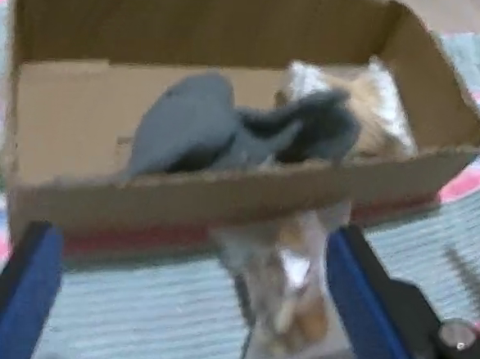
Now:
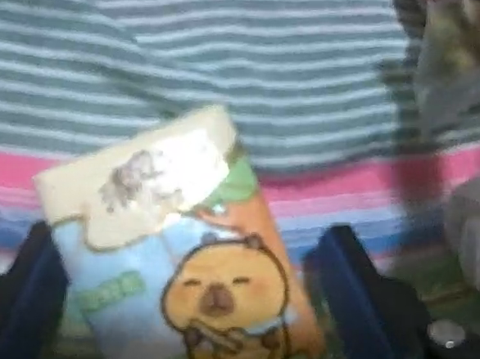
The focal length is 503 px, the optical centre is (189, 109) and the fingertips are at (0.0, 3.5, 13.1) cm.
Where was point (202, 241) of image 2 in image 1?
out of view
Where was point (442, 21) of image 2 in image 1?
[264, 331]
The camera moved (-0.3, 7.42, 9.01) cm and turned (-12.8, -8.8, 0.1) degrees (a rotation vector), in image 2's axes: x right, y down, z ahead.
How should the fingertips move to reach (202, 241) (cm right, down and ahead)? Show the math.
Same point in image 1: out of view, so can't triangulate
Depth: about 9.7 cm
Right of the camera = (x - centre x) * depth / focal length = (202 - 189) * 9.7 / 503 = 0.3 cm
Down from the camera = (y - centre y) * depth / focal length = (241 - 109) * 9.7 / 503 = 2.5 cm
Offset = (right, down, depth) - fingertips = (0.3, 2.5, 9.7) - (0.0, 3.5, 13.1) = (0.3, -1.0, -3.4) cm
Between the fingers? maybe
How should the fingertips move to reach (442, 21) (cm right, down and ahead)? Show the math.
Same point in image 1: (264, 331)
Lens distortion: too large to triangulate
Depth: about 12.0 cm
Right of the camera: about 6.7 cm
Down from the camera: about -2.3 cm
Offset = (right, down, depth) - fingertips = (6.7, -2.3, 12.0) - (0.0, 3.5, 13.1) = (6.7, -5.8, -1.1) cm
Between the fingers? no
